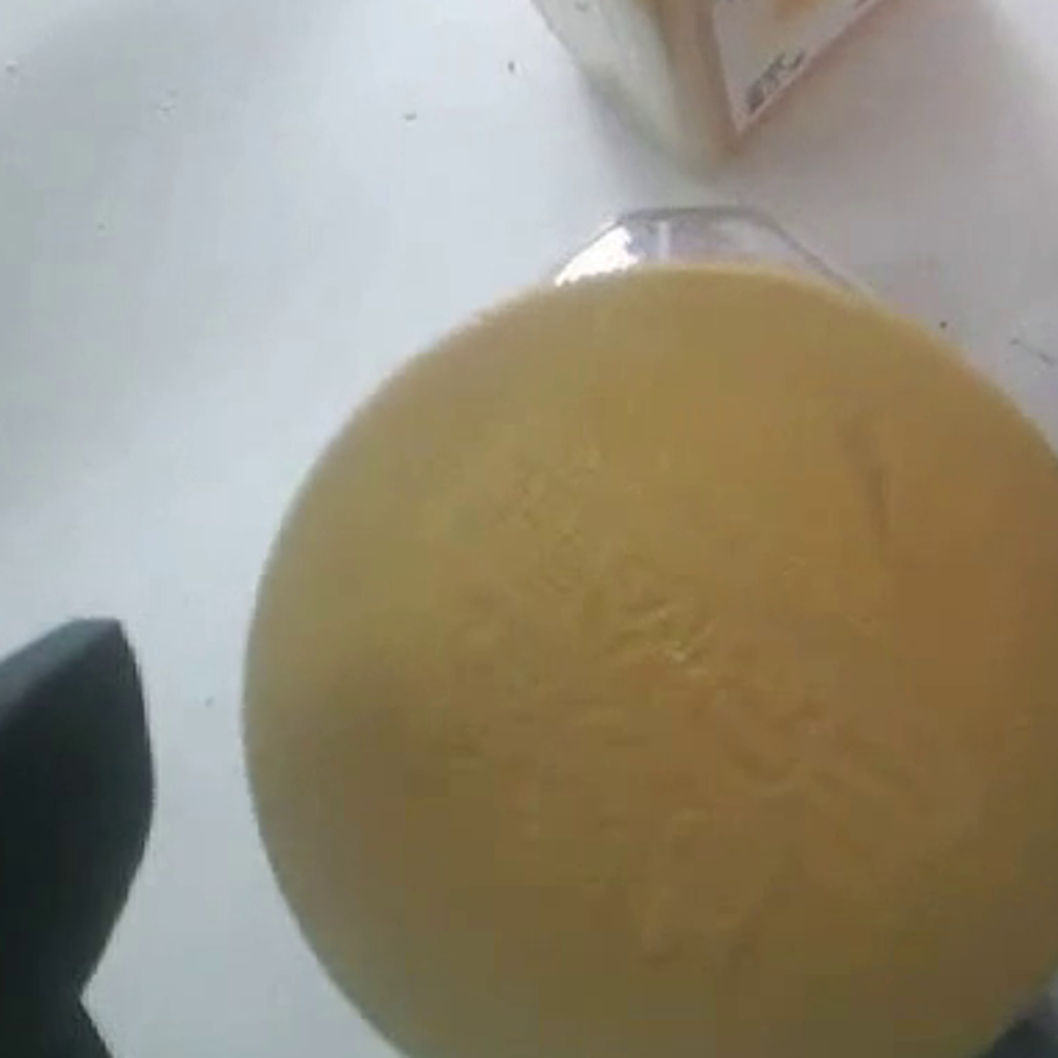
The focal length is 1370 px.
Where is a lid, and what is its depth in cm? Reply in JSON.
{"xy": [692, 684], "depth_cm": 13.2}
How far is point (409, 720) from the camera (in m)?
0.134
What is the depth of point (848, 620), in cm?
13.1
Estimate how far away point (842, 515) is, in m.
0.132
